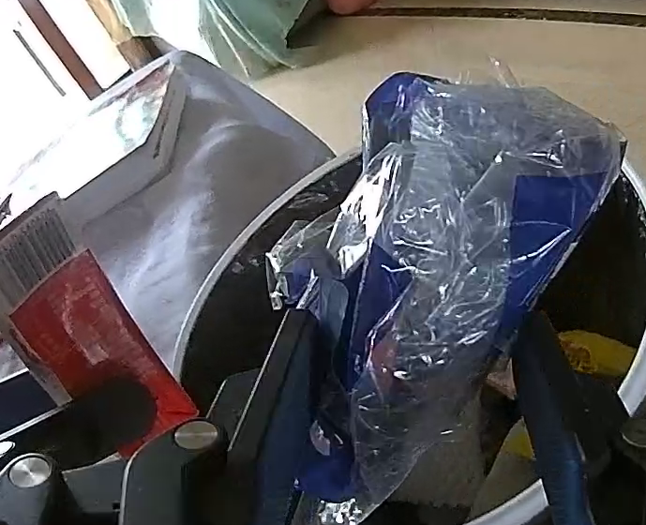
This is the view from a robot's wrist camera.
proximity winner point (350, 55) vs the plastic wrapper at (444, 263) = The plastic wrapper at (444, 263)
proximity winner point (136, 97) vs point (98, 85) = Point (136, 97)
proximity winner point (92, 30) vs point (23, 460) = Point (23, 460)
